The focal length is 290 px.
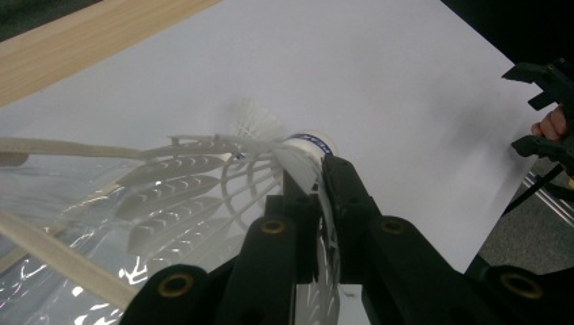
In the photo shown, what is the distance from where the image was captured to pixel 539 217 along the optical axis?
1234 mm

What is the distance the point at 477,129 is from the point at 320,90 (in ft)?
0.843

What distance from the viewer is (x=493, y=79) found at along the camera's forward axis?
49.6 centimetres

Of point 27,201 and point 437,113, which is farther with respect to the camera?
point 437,113

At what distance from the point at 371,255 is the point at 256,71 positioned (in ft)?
1.206

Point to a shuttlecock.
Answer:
(298,159)

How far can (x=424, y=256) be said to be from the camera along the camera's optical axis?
0.202ft

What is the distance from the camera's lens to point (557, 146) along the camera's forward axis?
0.319m

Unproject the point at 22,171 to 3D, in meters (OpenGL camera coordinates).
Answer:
(-0.272, -0.009, -0.299)

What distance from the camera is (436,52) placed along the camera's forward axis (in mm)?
488

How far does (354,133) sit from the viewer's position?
0.403 m

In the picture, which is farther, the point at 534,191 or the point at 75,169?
the point at 534,191

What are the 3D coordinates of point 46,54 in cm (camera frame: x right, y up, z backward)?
(-29.8, 13.4, -36.1)

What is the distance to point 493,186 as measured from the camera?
425 mm

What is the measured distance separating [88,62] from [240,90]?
193 millimetres

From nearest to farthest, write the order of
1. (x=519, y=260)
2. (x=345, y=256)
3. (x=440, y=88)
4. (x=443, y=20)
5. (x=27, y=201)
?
(x=345, y=256)
(x=27, y=201)
(x=440, y=88)
(x=443, y=20)
(x=519, y=260)

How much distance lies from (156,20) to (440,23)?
46.9cm

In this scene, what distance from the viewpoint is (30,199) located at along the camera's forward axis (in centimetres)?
29.6
